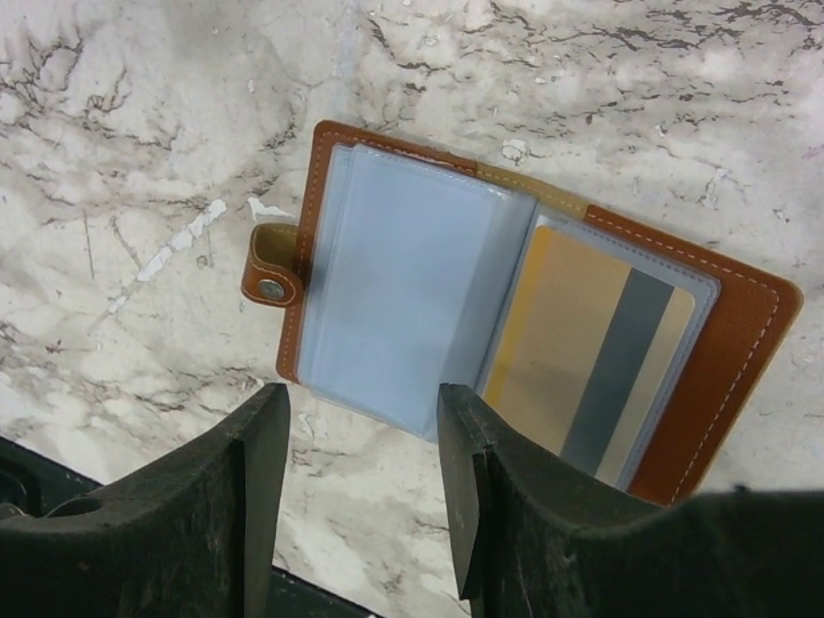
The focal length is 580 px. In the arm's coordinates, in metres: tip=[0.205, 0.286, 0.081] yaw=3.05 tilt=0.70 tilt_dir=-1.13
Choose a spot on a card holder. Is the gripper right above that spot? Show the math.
Card holder: pixel (542, 320)
Where the gripper would land: (435, 333)
Error right in the picture ≈ 0.037 m
Error up in the picture ≈ 0.011 m
Picture right, in the arm's axes = (cos(yaw), sin(yaw)) = (cos(3.05), sin(3.05)) = (-0.996, 0.091)
Picture up, in the arm's axes = (-sin(yaw), cos(yaw)) = (-0.091, -0.996)
Move = error right · picture right + error up · picture up = 0.037 · (-0.996, 0.091) + 0.011 · (-0.091, -0.996) = (-0.038, -0.008) m
Goal = tip + move = (0.205, 0.286) + (-0.038, -0.008) = (0.167, 0.278) m
Distance to move = √((-0.038)² + (-0.008)²) = 0.039 m
Lined up (within 0.02 m)? 0.039 ≥ 0.02, so no
